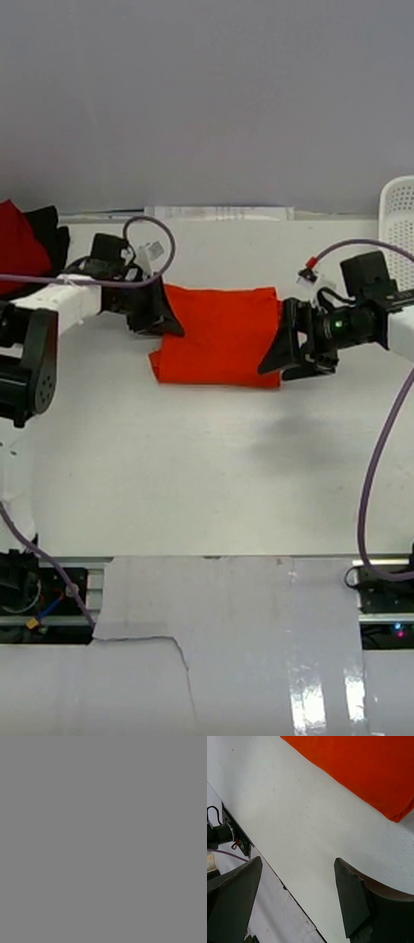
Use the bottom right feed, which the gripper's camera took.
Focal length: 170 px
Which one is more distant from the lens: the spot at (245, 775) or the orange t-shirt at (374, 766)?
The spot at (245, 775) is the farther one.

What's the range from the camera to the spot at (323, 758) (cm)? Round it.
22 cm, roughly.

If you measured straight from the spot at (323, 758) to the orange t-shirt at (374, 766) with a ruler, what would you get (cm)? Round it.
approx 7 cm

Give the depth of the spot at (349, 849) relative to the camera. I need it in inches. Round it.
Roughly 10 in.

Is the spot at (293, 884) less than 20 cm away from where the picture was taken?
No

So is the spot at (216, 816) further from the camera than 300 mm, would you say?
Yes

